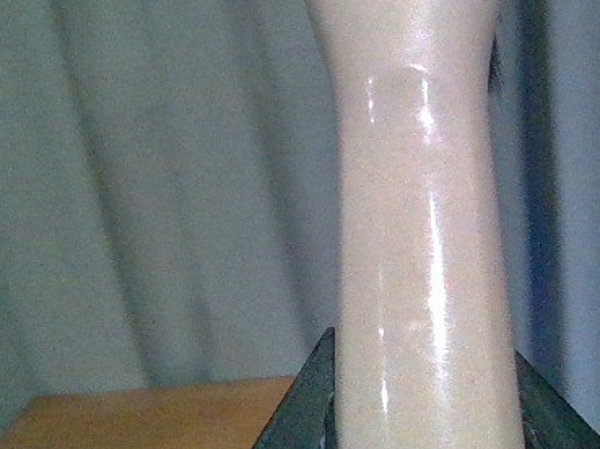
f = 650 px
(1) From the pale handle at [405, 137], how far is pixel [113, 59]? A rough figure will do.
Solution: 59 cm
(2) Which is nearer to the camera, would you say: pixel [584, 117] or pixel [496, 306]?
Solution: pixel [496, 306]
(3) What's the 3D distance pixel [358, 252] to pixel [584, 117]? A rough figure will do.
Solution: 57 cm
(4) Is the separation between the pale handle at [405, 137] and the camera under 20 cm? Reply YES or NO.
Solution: YES
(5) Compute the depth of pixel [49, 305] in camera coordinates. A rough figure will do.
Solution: 72 cm
